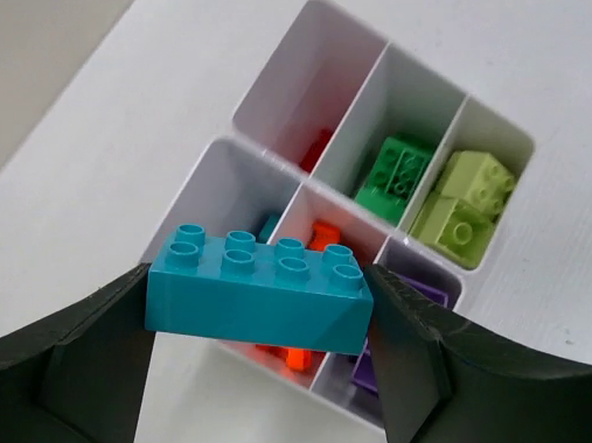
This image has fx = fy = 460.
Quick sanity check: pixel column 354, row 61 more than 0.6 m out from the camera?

no

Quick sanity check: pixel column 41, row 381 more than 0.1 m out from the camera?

no

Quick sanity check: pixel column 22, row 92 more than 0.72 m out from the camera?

no

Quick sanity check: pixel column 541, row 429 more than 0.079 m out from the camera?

no

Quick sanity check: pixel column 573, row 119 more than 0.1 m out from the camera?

yes

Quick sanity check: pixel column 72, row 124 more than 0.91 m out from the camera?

no

